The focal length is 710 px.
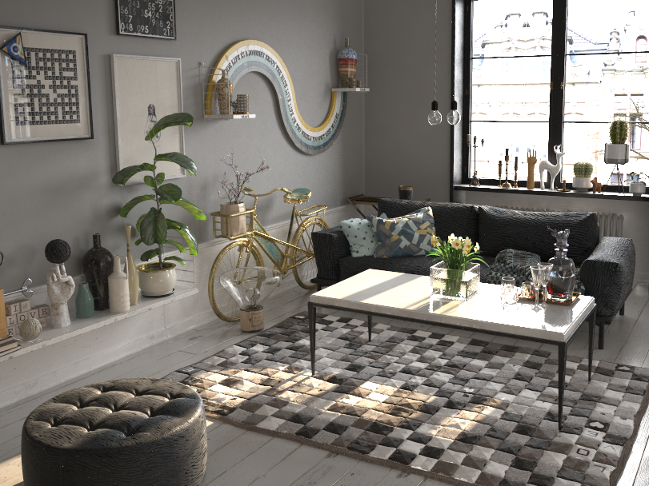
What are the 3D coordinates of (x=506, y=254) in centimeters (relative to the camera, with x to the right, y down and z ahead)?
(129, 8, 499)

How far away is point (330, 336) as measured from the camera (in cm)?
484

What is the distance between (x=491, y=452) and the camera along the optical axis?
10.6 ft

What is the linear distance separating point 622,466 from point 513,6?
119 ft

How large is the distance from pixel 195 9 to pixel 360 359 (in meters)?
2.62

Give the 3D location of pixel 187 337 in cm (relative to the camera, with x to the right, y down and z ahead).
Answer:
(-94, 65, 495)

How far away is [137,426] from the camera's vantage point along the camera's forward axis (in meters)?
2.88

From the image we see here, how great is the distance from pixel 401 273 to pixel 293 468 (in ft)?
5.44

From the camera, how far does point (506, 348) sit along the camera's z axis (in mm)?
4552

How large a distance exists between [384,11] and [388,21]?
10 cm

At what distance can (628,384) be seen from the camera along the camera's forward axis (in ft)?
13.0

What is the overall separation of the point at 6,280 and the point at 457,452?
2.50 meters

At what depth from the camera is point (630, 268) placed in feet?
15.7

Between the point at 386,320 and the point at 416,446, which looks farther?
the point at 386,320

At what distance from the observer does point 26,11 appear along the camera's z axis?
379cm

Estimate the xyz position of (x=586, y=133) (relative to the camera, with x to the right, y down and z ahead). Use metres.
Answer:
(13.31, -5.57, 35.12)

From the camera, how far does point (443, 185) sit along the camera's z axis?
6675 mm

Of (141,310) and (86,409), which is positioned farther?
(141,310)

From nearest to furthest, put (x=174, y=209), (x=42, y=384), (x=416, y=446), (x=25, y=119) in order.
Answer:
(x=416, y=446), (x=25, y=119), (x=42, y=384), (x=174, y=209)

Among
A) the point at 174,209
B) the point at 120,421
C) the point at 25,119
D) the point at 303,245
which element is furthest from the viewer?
the point at 303,245

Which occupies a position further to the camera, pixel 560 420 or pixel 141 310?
pixel 141 310

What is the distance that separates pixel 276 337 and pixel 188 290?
0.68 meters

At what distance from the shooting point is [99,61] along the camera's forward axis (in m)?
4.23
